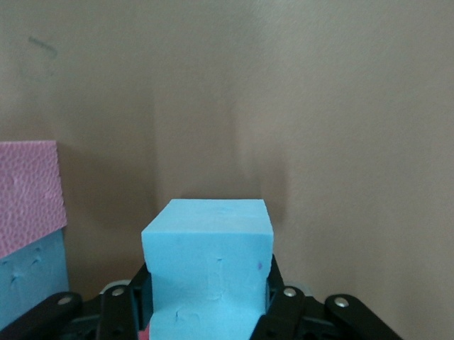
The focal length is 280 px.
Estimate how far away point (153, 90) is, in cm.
17.5
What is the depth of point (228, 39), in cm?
16.9
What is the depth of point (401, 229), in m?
0.180
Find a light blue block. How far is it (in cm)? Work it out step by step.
Position in the image: (208, 247)
Endpoints: (148, 269), (269, 269)
Apparent size = 269 - 148 = 121 px
Actual size ≈ 5.8 cm
Distance from the camera = focal length × actual size / apparent size = 280 × 5.8 / 121 = 13.4 cm
